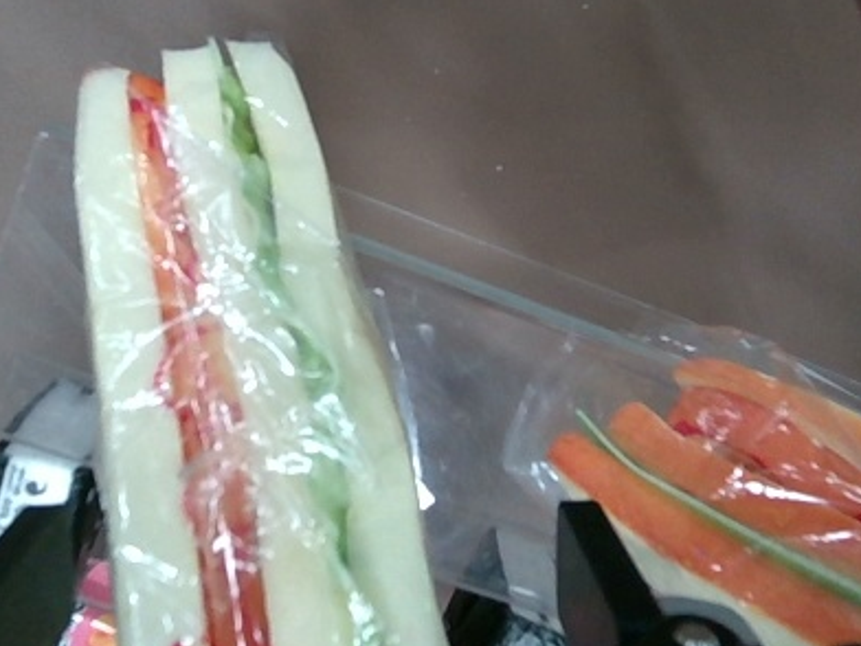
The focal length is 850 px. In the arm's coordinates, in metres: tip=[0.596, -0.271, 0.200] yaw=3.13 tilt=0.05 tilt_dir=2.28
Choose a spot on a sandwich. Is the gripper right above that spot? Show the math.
Sandwich: pixel (244, 418)
Spot straight below the gripper: (321, 511)
Error right in the picture ≈ -0.011 m
Error up in the picture ≈ 0.025 m
Picture right, in the arm's axes = (cos(yaw), sin(yaw)) = (cos(3.13), sin(3.13)) = (-1.000, 0.012)
Picture up, in the arm's axes = (-sin(yaw), cos(yaw)) = (-0.012, -1.000)
Move = error right × picture right + error up × picture up = -0.011 × (-1.000, 0.012) + 0.025 × (-0.012, -1.000) = (0.011, -0.025) m
New position = tip + move = (0.596, -0.271) + (0.011, -0.025) = (0.607, -0.296) m
Distance to move = √(0.011² + (-0.025)²) = 0.027 m
Lined up (within 0.02 m)? 0.027 ≥ 0.02, so no
